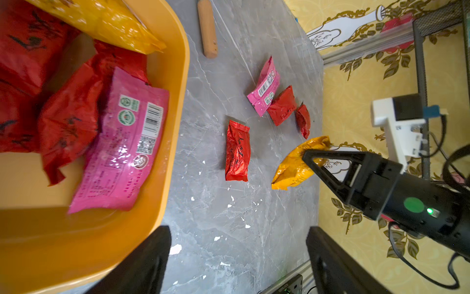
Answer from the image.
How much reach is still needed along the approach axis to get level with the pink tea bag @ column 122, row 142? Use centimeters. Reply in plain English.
Estimated 7.3cm.
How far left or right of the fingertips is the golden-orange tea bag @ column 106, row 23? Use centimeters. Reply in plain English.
Probably 11.0cm left.
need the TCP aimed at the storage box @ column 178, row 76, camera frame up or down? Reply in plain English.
It's up.
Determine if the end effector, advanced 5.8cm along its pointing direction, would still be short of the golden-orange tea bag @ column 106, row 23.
Yes
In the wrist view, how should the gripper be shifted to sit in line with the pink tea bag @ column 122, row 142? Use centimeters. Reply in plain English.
Go 10.5cm left and 1.9cm up.
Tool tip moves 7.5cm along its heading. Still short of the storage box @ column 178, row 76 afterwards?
Yes
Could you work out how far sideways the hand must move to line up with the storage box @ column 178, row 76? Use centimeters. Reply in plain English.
Estimate: 6.5cm left.
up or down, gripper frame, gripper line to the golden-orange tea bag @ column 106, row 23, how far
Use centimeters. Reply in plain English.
Moving 11.0cm up aligns it.
